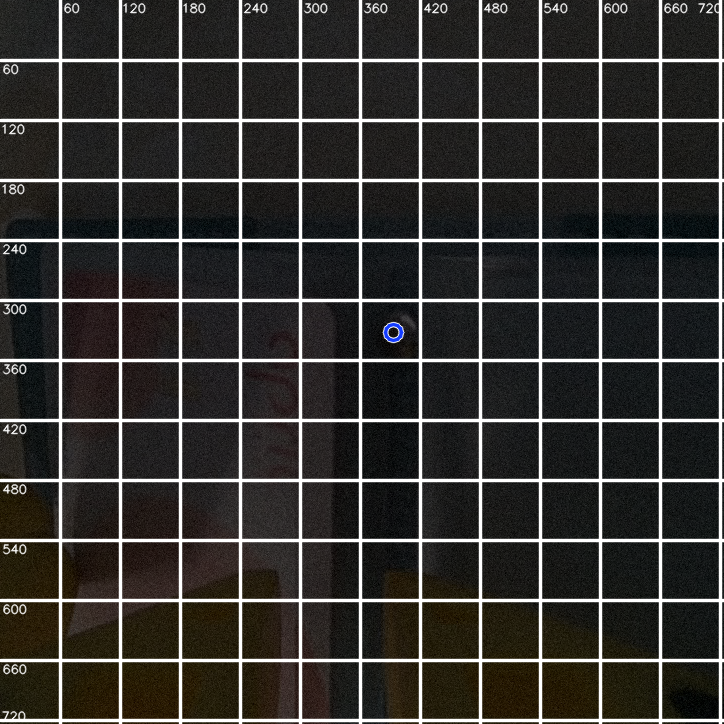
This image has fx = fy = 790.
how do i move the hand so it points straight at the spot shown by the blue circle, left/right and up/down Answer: 0.7 centimetres to the right, then 2.8 centimetres up
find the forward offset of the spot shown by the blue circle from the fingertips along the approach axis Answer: about 1.7 centimetres
